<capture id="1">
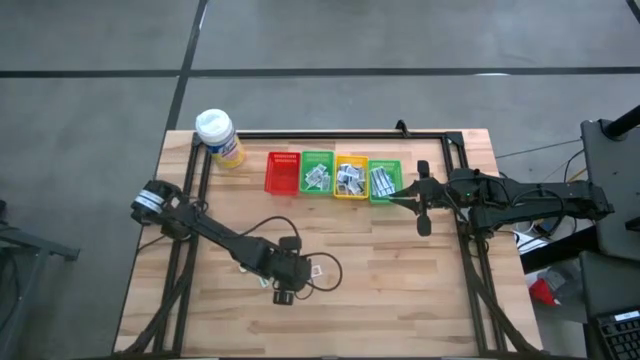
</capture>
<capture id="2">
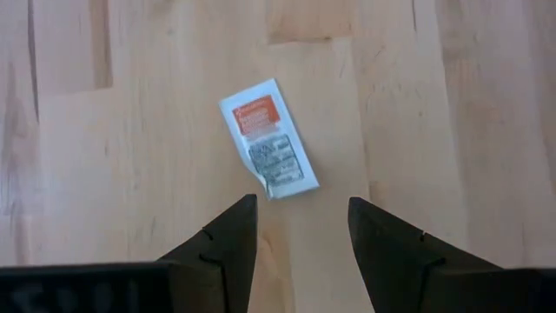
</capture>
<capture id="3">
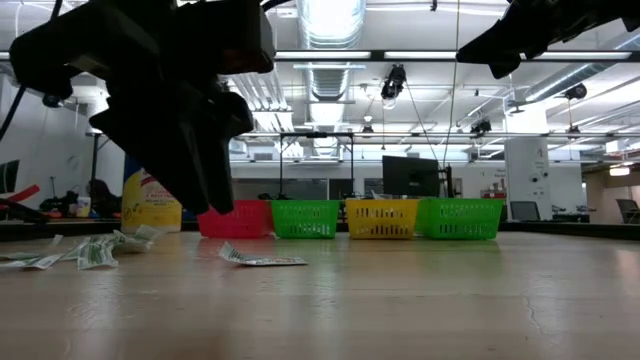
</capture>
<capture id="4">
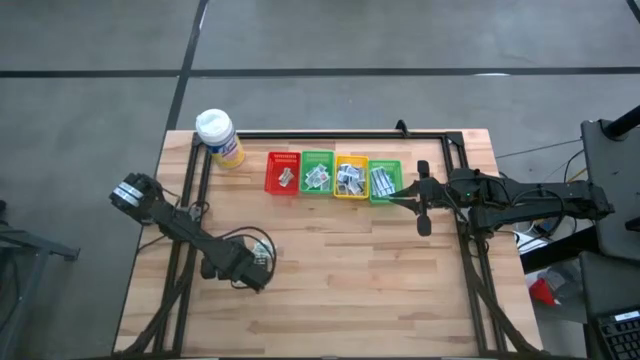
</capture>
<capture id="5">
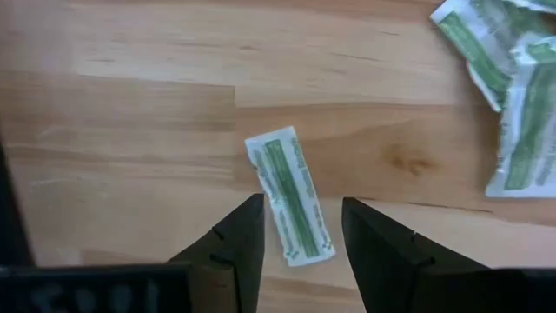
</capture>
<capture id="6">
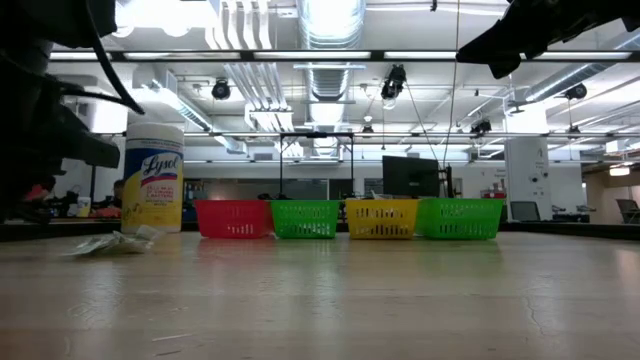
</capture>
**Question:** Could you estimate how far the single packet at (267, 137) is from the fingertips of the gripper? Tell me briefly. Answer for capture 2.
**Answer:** approx 50 millimetres

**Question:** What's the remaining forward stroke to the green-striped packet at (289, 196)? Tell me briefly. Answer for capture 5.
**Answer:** Around 8 millimetres to go.

